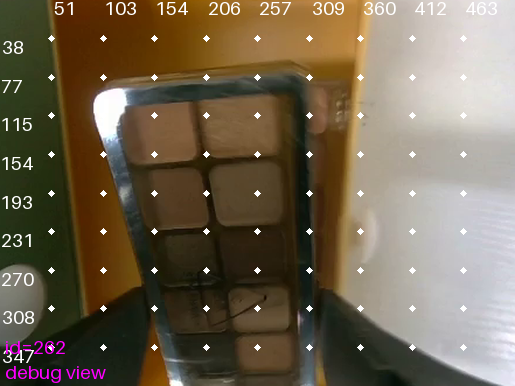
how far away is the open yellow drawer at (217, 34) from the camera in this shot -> 19.3 centimeters
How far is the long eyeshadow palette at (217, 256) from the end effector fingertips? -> 3.0 centimeters
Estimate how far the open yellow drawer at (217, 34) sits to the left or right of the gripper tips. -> left: 0.9 centimeters
